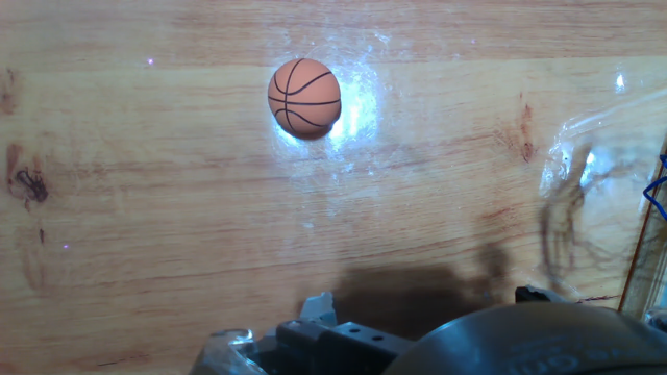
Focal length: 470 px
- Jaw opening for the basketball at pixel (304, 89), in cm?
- In reality, the basketball at pixel (304, 89) is 5.7 cm wide.
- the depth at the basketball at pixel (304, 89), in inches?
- The camera sees the basketball at pixel (304, 89) at a depth of 14.4 in.
